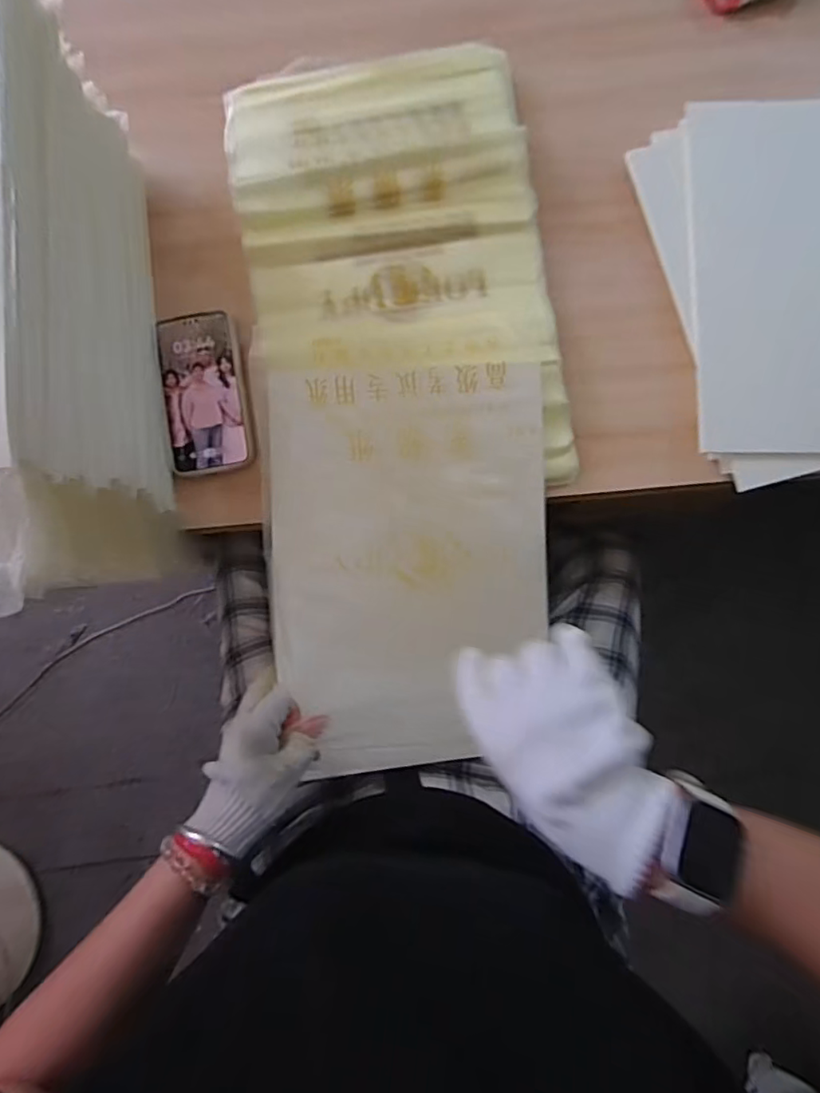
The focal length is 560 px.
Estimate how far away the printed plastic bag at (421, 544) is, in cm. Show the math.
Edges: (401, 369), (401, 769)
True size: about 36.8 cm
Size in the image = 769 - 369 = 400 px
Depth = focal length * true size / size in the image = 560 * 36.8 / 400 = 51.5 cm
